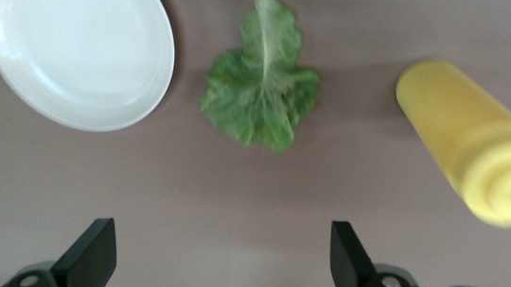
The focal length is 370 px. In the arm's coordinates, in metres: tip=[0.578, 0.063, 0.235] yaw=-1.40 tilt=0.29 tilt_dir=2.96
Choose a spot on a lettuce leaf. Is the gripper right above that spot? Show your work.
Lettuce leaf: pixel (261, 77)
Going straight down, the gripper lands at: (260, 71)
Gap right in the image ≈ 0.001 m
Gap up in the image ≈ -0.006 m
Image right, in the arm's axes = (cos(yaw), sin(yaw)) = (cos(-1.40), sin(-1.40)) = (0.170, -0.985)
Image up, in the arm's axes = (-sin(yaw), cos(yaw)) = (0.985, 0.170)
Move = gap right × image right + gap up × image up = 0.001 × (0.170, -0.985) + (-0.006) × (0.985, 0.170) = (-0.006, -0.002) m
Goal = tip + move = (0.578, 0.063) + (-0.006, -0.002) = (0.572, 0.061) m
Distance to move = √((-0.006)² + (-0.002)²) = 0.006 m
Lined up (within 0.02 m)? 0.006 < 0.02, so yes
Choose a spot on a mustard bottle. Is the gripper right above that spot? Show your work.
Mustard bottle: pixel (471, 143)
Going straight down, the gripper lands at: (260, 71)
Gap right in the image ≈ 0.148 m
Gap up in the image ≈ -0.003 m
Image right, in the arm's axes = (cos(yaw), sin(yaw)) = (cos(-1.40), sin(-1.40)) = (0.170, -0.985)
Image up, in the arm's axes = (-sin(yaw), cos(yaw)) = (0.985, 0.170)
Move = gap right × image right + gap up × image up = 0.148 × (0.170, -0.985) + (-0.003) × (0.985, 0.170) = (0.022, -0.146) m
Goal = tip + move = (0.578, 0.063) + (0.022, -0.146) = (0.600, -0.083) m
Distance to move = √(0.022² + (-0.146)²) = 0.148 m
Lined up (within 0.02 m)? 0.148 ≥ 0.02, so no
